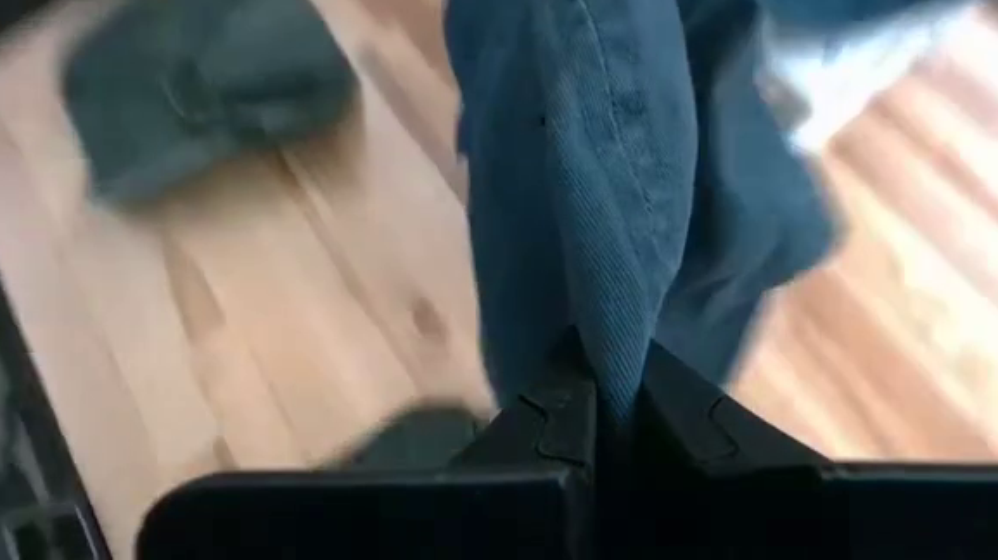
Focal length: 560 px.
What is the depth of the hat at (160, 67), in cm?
44.8
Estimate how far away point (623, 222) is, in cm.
9.4
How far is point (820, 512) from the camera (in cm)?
3.6
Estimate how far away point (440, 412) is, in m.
0.36
